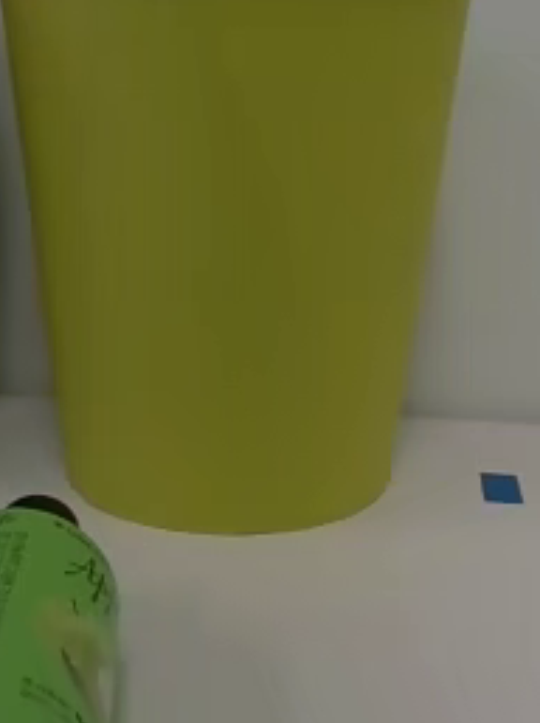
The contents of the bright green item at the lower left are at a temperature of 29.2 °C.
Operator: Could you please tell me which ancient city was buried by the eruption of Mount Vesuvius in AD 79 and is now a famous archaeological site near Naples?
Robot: The ancient city was Pompeii.
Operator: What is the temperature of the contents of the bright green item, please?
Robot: 29.2 °C
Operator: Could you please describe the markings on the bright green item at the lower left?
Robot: It has dark, handwriting-style lettering along with some smaller dark print.
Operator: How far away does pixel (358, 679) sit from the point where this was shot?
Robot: Close to 369 mm.
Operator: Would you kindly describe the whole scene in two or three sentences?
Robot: A large yellow-green container that tapers towards its base stands on a white surface in front of a pale wall. A bright green bottle or can with a dark top is partly in view at the lower left. A small blue square lies on the surface to the right.
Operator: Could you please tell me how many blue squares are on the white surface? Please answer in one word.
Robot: One
